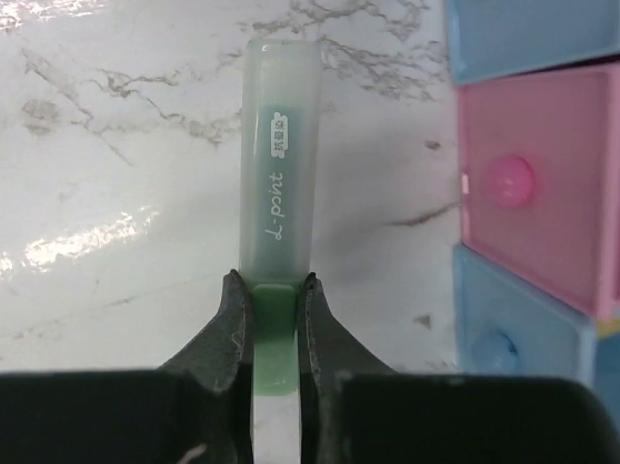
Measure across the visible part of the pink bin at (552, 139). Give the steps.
True span ≈ 7.3 cm
Opposite edges: (551, 72), (551, 293)
Span in pixels = 293 − 72 = 221 px
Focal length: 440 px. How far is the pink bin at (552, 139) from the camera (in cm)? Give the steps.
Depth = focal length × true span ÷ span in pixels = 440 × 7.3 ÷ 221 = 14.5 cm
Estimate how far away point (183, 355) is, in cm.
8.3
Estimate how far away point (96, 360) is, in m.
0.19
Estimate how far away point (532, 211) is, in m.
0.15
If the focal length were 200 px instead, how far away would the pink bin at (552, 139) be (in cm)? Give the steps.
Depth = focal length × true span ÷ span in pixels = 200 × 7.3 ÷ 221 = 6.6 cm
